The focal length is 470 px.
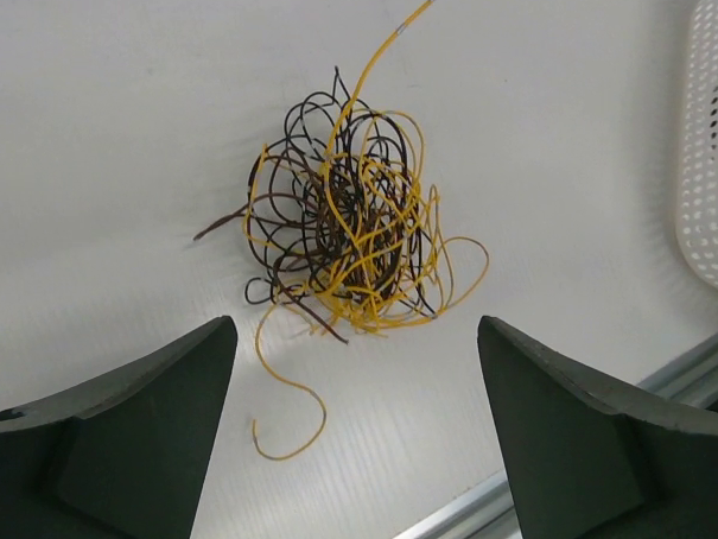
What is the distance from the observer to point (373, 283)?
25.2 cm

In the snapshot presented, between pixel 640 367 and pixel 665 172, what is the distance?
0.592ft

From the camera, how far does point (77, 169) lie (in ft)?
0.803

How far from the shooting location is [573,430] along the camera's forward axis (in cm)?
8.4

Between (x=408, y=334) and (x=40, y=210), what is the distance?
0.712 feet

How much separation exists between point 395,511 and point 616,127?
0.361 meters

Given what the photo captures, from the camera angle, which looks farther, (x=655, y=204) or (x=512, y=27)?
(x=655, y=204)

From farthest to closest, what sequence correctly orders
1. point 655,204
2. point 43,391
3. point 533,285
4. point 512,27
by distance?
point 655,204 → point 512,27 → point 533,285 → point 43,391

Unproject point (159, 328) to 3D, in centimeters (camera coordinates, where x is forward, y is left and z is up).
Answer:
(24.7, 10.8, -3.2)

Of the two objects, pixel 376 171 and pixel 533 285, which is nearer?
pixel 376 171

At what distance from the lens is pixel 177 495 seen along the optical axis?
10.3 cm

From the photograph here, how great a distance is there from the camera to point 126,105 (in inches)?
10.21

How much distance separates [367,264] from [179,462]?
0.527ft

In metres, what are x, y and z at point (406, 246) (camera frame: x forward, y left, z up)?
(0.266, -0.025, 0.013)

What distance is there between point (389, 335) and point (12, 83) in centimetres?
24.9

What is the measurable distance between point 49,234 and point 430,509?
268mm

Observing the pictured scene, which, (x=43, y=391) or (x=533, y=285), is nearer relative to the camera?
(x=43, y=391)

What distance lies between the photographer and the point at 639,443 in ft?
0.211

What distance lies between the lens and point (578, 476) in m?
0.082

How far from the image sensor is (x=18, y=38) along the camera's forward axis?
0.244 metres

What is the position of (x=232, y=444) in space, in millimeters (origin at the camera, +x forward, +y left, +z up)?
(251, 71, -96)

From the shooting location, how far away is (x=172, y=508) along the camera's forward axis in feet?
0.332

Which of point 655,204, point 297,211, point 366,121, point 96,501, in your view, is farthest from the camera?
point 655,204
